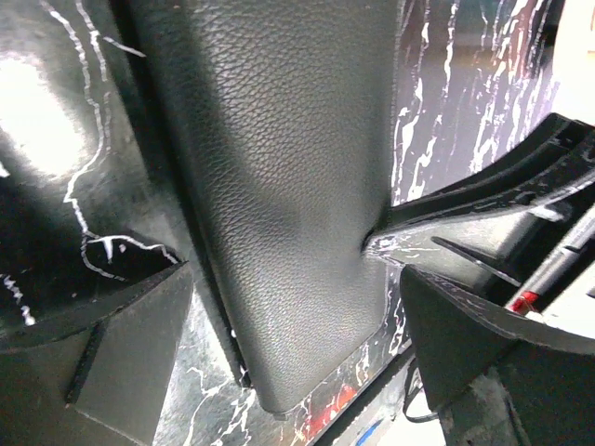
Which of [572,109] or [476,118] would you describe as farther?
[572,109]

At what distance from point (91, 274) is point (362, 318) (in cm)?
16.3

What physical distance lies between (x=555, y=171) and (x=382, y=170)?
3.09 inches

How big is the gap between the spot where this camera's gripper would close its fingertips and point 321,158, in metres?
0.050

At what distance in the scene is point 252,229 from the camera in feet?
0.475

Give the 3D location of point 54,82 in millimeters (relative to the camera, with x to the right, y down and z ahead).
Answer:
(-67, -39, 98)

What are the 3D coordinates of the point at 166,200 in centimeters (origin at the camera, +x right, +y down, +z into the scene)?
(-4.9, -1.0, 13.5)

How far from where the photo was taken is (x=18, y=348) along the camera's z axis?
6.1 centimetres

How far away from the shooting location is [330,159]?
15.9cm

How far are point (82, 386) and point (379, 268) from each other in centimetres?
17.7

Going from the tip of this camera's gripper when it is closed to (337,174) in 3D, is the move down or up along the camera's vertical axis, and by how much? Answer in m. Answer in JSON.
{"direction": "up", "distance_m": 0.043}

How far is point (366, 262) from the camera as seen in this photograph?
210 mm

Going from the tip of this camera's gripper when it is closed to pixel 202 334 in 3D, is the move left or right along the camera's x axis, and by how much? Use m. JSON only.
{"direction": "left", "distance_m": 0.045}

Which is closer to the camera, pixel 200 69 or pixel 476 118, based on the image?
pixel 200 69

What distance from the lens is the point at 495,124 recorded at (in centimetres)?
36.9

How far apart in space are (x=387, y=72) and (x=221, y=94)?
88 millimetres

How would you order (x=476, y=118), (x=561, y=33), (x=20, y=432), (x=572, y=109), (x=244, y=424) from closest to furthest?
(x=20, y=432) < (x=244, y=424) < (x=476, y=118) < (x=561, y=33) < (x=572, y=109)

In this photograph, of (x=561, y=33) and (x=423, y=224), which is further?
(x=561, y=33)

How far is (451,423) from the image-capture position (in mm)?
101

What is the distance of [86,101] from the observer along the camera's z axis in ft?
0.345

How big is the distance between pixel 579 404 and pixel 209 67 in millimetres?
117

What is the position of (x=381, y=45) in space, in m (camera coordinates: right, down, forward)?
(0.036, -0.079, 0.157)

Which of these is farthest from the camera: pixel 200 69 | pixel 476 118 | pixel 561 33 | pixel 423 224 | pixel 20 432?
pixel 561 33

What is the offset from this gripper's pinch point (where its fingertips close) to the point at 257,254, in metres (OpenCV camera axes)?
(-0.015, -0.008, 0.003)

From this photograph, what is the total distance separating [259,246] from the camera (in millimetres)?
151

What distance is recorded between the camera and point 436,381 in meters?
0.111

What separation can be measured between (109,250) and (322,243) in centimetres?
9.3
